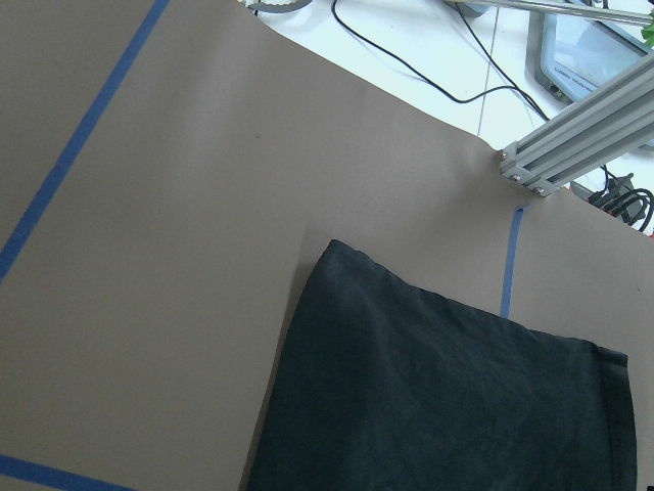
depth to pixel (56, 241) = 13 inches
depth to pixel (343, 148) = 17 inches
depth to pixel (271, 171) = 16 inches
depth to pixel (4, 360) = 12 inches
depth to pixel (547, 255) = 20 inches
depth to pixel (406, 362) = 16 inches
